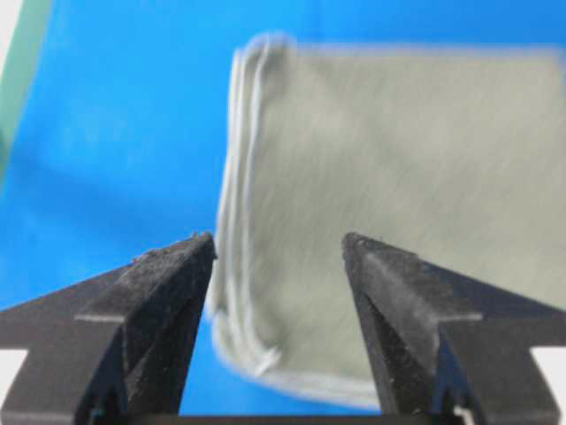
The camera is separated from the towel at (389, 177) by 16 inches.
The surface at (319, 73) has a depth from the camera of 17 inches.
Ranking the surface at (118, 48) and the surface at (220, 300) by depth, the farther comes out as the surface at (118, 48).
